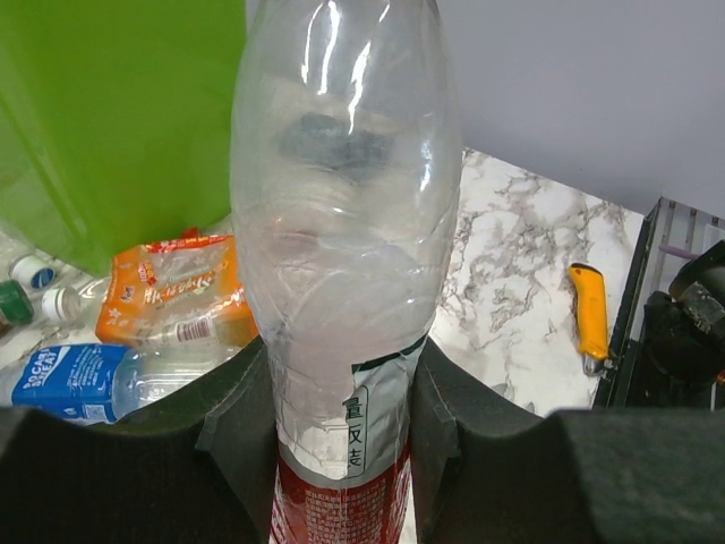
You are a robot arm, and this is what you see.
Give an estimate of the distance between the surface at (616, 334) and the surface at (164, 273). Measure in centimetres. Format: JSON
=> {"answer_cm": 48.0}
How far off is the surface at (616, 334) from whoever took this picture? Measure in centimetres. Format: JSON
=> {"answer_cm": 48.5}
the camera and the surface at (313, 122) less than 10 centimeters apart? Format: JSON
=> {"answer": true}
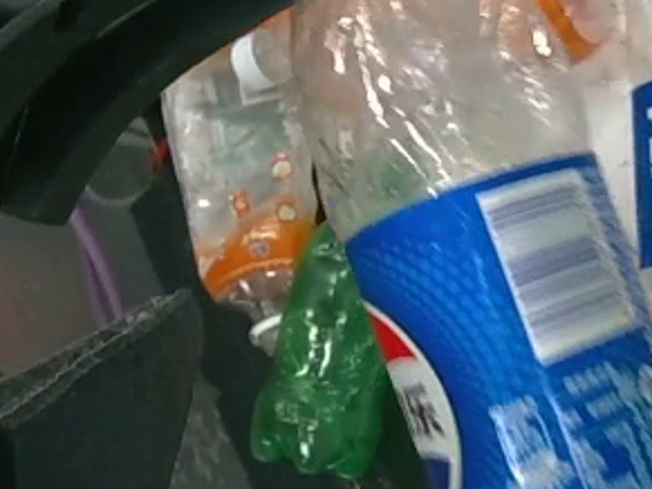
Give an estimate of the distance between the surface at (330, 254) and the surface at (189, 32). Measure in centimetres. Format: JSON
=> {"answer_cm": 22.8}
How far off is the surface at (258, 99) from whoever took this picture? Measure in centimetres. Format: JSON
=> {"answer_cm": 49.5}
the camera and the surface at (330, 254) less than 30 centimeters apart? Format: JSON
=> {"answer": false}
